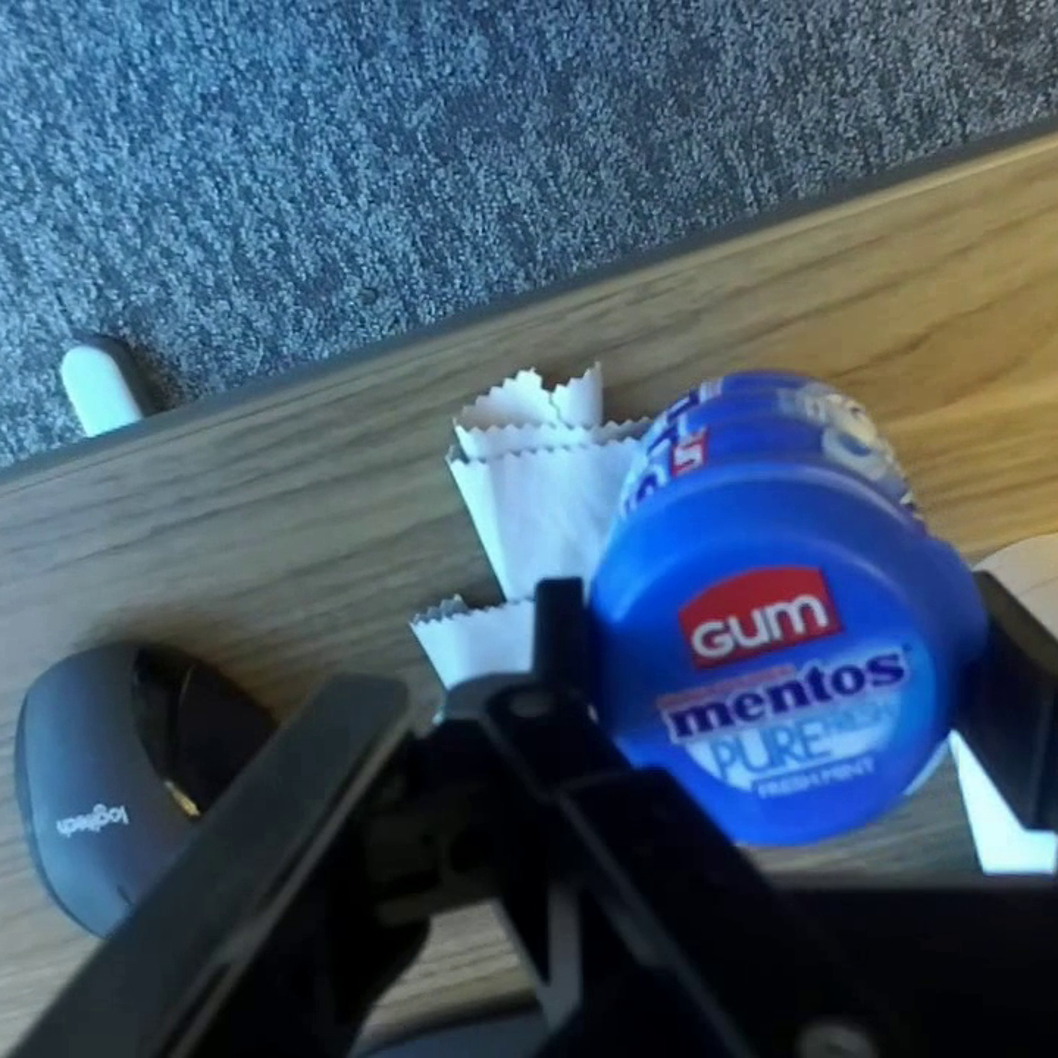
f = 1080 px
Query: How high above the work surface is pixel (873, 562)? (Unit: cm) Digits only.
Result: 11.0
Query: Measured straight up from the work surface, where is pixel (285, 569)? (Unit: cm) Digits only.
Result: 0.0
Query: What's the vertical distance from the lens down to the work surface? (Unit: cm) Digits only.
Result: 23.5
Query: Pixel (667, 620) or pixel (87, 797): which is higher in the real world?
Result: pixel (667, 620)
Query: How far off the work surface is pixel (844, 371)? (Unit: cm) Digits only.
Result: 0.0
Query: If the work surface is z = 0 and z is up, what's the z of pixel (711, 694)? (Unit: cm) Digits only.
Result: 11.0
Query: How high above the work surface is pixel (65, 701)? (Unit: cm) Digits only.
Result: 1.8
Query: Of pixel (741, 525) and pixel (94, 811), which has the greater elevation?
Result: pixel (741, 525)
